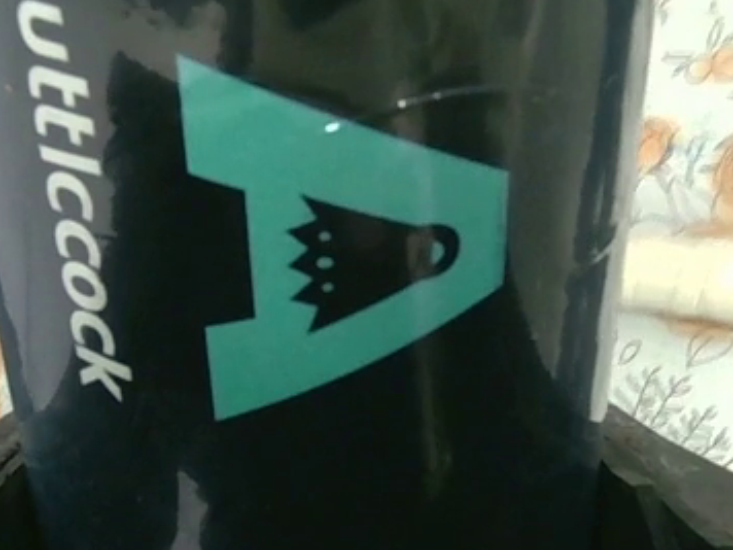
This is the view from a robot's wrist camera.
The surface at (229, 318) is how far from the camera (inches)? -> The depth is 2.6 in.
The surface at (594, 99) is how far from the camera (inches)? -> The depth is 2.6 in.
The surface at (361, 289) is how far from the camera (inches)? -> The depth is 2.5 in.
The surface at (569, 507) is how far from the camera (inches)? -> The depth is 3.4 in.
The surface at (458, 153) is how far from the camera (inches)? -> The depth is 2.4 in.
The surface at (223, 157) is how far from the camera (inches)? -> The depth is 2.4 in.
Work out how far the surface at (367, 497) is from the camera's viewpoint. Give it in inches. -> Somewhere near 2.8 in.
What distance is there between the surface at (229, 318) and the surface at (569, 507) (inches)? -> Close to 1.7 in.
